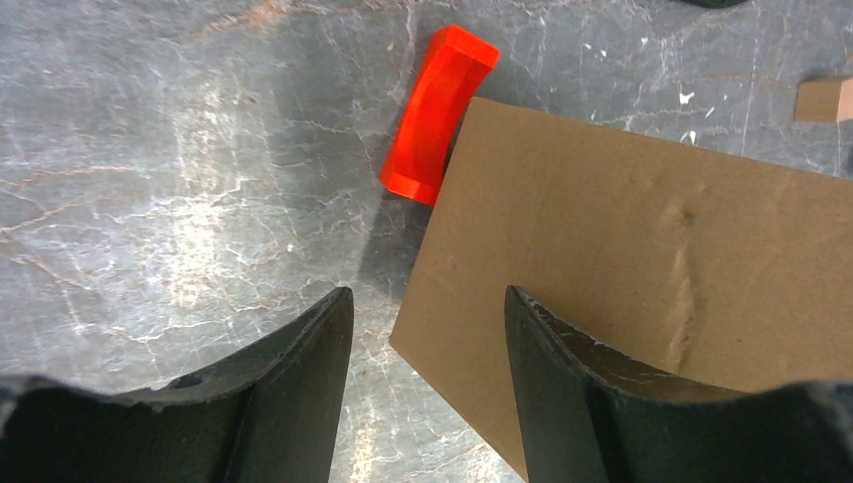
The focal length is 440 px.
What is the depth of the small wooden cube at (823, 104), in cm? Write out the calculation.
Physical size: about 2.7 cm
Opposite edges: (823, 77), (823, 122)
Apparent size = 122 - 77 = 45 px
Depth = focal length * physical size / apparent size = 440 * 2.7 / 45 = 26.4 cm
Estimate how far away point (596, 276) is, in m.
0.134
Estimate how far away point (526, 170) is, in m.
0.160
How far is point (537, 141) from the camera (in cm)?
15.8
